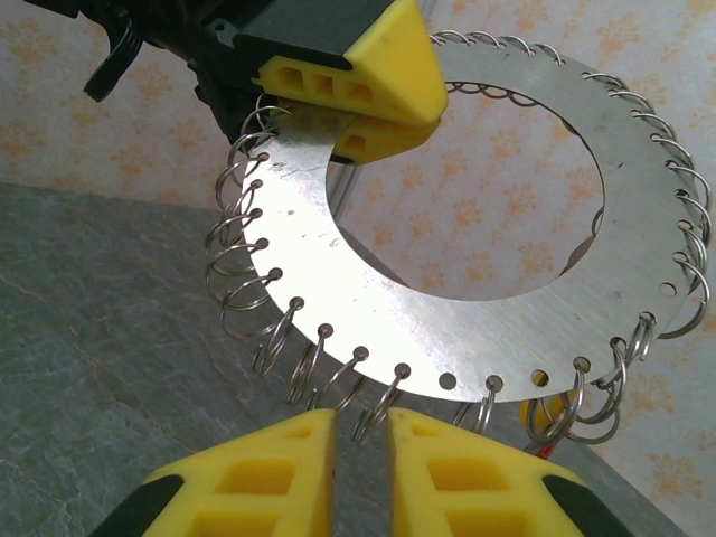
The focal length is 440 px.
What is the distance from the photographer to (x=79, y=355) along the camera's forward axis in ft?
1.17

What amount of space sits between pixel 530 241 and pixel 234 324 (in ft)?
1.44

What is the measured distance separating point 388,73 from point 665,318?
106mm

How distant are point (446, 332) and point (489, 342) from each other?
0.01m

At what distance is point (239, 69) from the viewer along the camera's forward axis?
0.15 meters

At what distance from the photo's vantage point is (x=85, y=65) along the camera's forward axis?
56.4 centimetres

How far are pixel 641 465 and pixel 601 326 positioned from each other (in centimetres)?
55.9

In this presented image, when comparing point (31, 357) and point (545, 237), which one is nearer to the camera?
point (31, 357)

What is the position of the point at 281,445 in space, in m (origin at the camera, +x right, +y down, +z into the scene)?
(-0.014, 0.030, 0.073)

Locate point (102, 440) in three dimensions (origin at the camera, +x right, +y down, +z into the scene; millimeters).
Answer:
(-180, 122, 300)

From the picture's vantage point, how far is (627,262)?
0.396 feet

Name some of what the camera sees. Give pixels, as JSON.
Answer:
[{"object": "keyring", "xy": [369, 323]}]

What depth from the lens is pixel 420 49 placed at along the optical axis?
0.14 m

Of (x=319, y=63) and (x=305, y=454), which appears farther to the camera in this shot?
(x=319, y=63)

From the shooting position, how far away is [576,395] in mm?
107

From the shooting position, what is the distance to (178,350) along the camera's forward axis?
0.41m

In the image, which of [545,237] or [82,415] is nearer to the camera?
[82,415]

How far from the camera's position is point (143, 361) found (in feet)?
1.24
